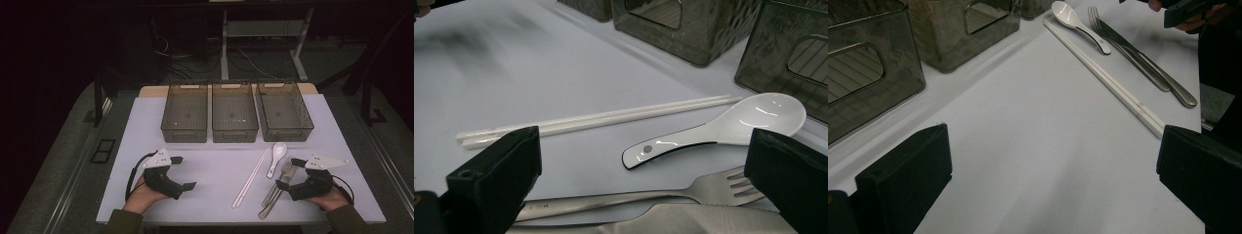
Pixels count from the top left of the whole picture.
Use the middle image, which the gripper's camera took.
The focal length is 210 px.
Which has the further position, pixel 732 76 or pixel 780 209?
pixel 732 76

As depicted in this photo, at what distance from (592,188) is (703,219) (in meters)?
0.08

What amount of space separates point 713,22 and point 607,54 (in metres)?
0.12

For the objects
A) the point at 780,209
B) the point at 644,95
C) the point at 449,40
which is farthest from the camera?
the point at 449,40

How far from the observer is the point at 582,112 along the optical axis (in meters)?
0.20

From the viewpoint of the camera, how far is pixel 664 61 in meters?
0.24

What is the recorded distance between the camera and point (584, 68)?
24.6 cm

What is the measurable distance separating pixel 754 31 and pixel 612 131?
0.14 meters

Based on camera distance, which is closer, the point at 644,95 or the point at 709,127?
the point at 709,127

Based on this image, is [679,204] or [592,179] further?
[592,179]

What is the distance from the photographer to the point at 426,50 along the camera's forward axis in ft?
1.04

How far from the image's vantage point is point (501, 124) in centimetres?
20.3

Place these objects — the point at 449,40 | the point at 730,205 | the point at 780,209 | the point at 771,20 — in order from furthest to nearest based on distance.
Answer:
the point at 449,40 > the point at 771,20 > the point at 730,205 > the point at 780,209

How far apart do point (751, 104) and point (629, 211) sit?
0.410 ft

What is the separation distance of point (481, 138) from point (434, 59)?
0.651 feet

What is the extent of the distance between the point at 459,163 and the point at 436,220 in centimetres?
16.6

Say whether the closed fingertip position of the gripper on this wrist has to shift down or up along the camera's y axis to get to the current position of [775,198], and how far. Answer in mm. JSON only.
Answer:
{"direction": "down", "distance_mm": 21}

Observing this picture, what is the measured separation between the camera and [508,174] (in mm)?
63

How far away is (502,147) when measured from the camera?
66mm

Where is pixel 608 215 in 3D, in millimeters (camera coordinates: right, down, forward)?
(-7, 65, 138)

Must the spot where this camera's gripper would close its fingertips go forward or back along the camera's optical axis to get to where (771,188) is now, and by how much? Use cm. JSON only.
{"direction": "back", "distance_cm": 3.7}

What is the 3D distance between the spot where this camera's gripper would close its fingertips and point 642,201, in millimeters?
57

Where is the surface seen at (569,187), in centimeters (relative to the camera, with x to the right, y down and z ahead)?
(-3.8, 5.1, 15.4)

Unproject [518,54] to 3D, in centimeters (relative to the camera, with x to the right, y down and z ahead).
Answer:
(-13.8, -8.6, 28.4)

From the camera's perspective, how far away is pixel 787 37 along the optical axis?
152mm

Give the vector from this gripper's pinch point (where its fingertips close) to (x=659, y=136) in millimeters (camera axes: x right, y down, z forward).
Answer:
(23, 8, 60)

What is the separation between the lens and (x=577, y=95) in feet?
0.71
